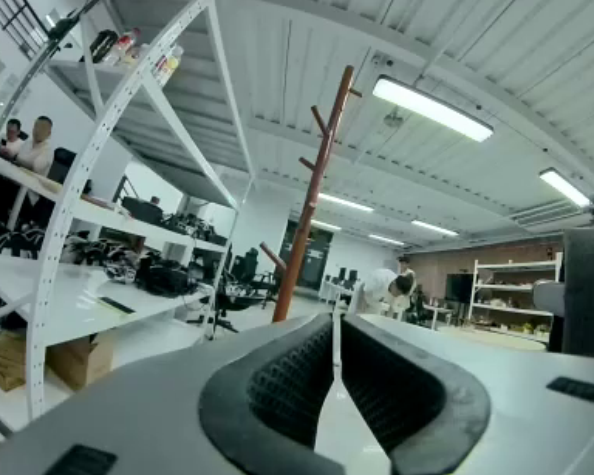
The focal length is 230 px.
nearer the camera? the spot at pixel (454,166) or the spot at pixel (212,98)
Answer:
The spot at pixel (212,98)
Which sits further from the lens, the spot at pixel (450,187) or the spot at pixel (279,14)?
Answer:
The spot at pixel (450,187)
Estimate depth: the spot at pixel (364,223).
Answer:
505 centimeters
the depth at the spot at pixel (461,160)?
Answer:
257 centimeters
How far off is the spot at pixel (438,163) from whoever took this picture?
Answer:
284 centimeters
